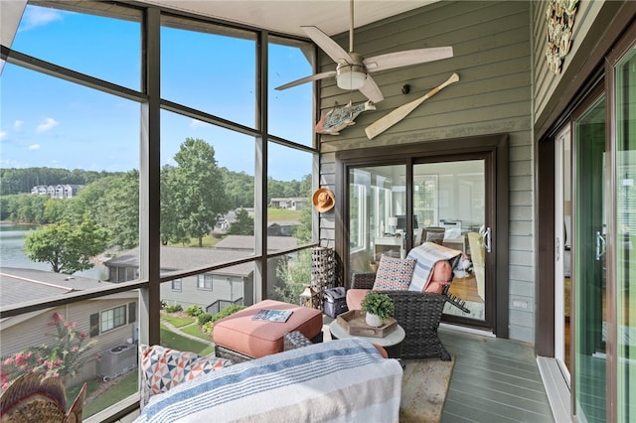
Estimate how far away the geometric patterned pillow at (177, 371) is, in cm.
118.8
